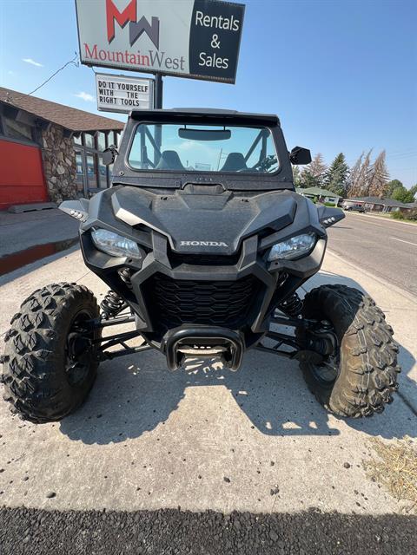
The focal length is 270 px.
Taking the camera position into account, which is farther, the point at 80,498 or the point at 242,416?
the point at 242,416

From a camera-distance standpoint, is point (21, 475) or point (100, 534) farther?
point (21, 475)

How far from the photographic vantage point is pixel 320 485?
69.6 inches

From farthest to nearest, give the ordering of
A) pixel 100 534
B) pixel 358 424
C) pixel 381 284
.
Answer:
pixel 381 284, pixel 358 424, pixel 100 534

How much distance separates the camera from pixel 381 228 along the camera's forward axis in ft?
64.8

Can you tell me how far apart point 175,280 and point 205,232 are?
33 centimetres

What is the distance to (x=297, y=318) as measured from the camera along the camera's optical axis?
2369 millimetres

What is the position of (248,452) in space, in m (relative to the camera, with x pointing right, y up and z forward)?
(0.29, -1.26, 1.97)

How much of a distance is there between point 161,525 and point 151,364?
142 cm

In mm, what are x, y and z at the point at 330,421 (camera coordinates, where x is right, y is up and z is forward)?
(1011, -1190, 2266)

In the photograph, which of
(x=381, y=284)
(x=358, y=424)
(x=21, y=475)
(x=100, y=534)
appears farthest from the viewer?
(x=381, y=284)

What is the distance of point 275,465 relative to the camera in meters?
1.88

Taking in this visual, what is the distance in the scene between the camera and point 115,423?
2.14 meters

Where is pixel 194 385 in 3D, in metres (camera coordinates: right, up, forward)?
(-0.13, -1.02, 2.57)

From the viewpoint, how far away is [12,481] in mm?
1694

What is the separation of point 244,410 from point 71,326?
5.19 ft

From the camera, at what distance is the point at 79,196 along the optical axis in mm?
17828

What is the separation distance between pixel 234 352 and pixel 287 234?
2.68ft

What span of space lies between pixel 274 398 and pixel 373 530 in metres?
1.04

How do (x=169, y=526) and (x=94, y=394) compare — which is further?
(x=94, y=394)

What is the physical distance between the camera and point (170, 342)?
1.69 metres

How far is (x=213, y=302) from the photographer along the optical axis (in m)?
1.70

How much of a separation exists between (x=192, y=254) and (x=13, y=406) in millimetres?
1669
